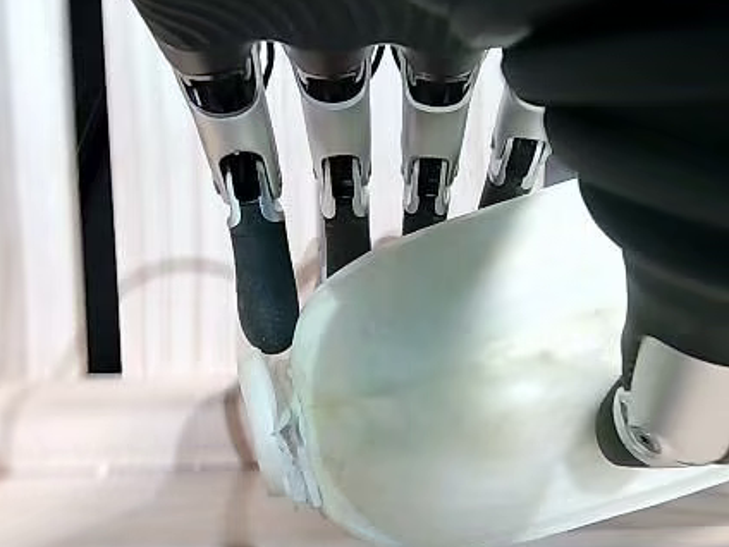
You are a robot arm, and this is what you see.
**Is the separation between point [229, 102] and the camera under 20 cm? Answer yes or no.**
yes

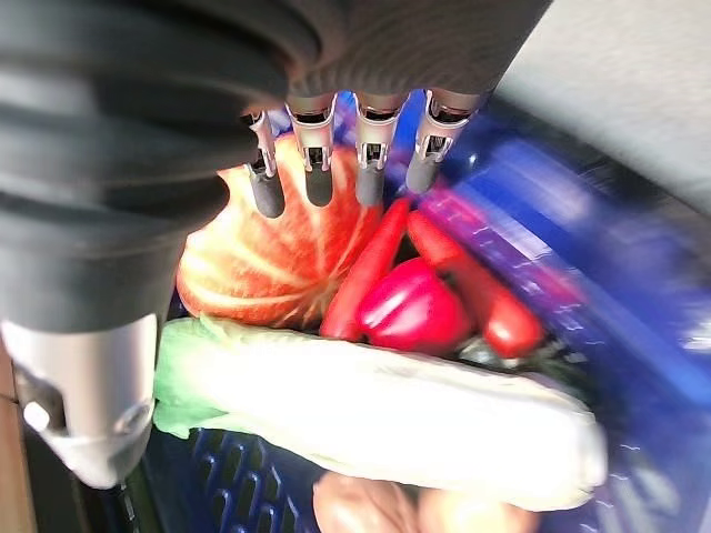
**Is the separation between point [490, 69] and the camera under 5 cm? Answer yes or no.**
no

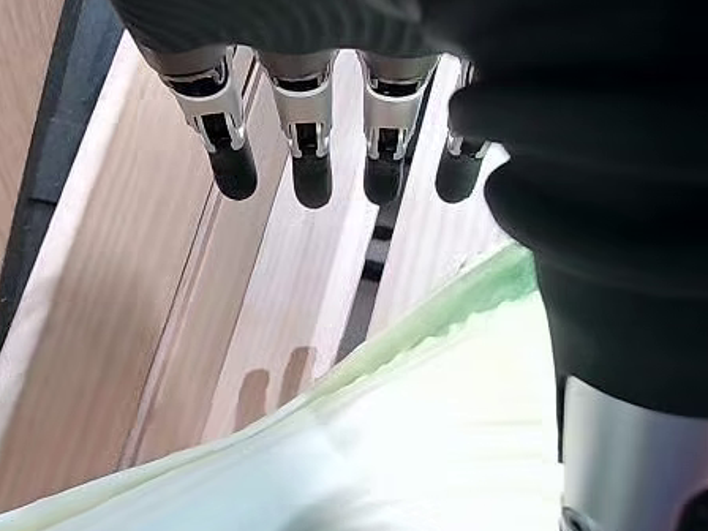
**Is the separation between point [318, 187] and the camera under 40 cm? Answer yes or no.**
yes

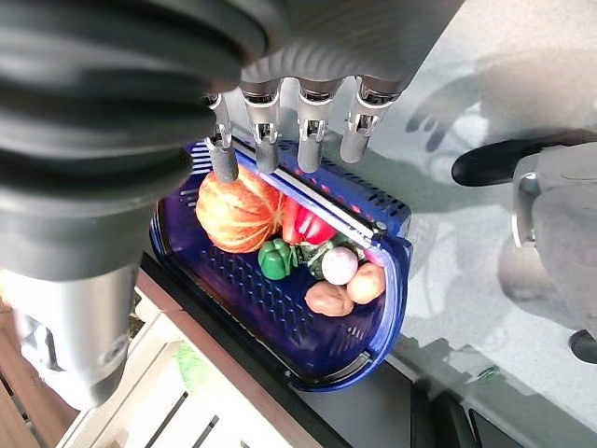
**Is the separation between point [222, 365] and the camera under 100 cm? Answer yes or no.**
yes

